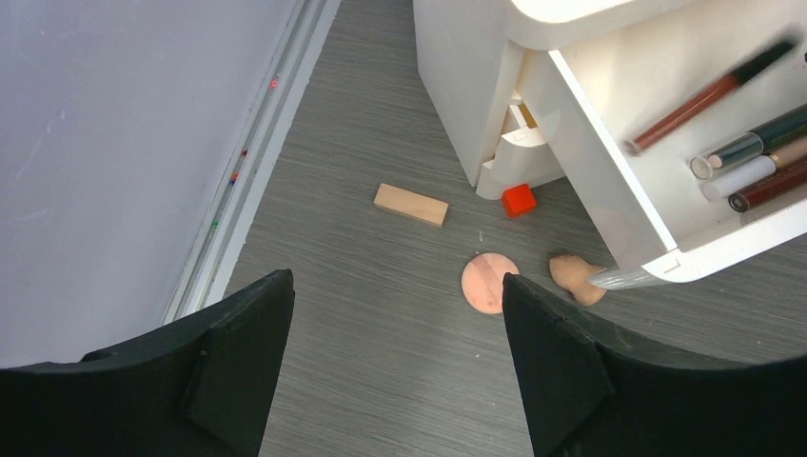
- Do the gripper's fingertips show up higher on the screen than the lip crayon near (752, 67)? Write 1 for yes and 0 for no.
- 0.
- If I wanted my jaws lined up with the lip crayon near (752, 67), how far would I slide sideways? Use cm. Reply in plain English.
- Looks like 23.3 centimeters right.
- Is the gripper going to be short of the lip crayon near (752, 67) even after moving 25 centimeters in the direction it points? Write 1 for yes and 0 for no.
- 0
